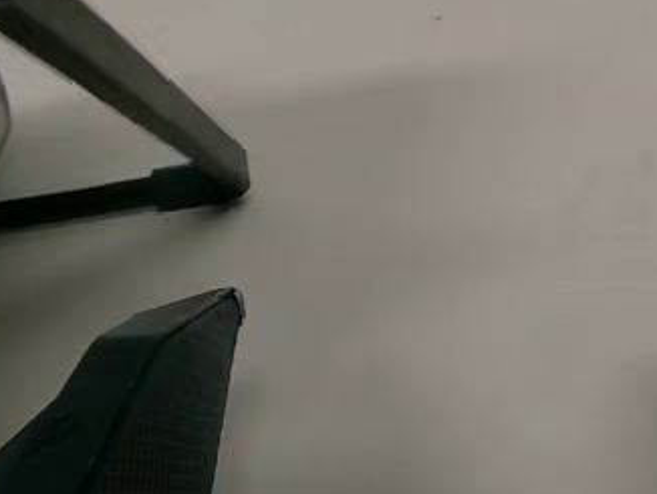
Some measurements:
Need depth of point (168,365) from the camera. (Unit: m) Roughly 0.08 meters
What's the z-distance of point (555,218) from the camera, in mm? Roughly 165 millimeters
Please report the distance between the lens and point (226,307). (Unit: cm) Roughly 10 centimeters
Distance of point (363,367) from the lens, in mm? Roughly 138 millimeters
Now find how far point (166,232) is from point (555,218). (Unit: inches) Roughly 4 inches
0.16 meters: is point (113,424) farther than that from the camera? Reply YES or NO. NO
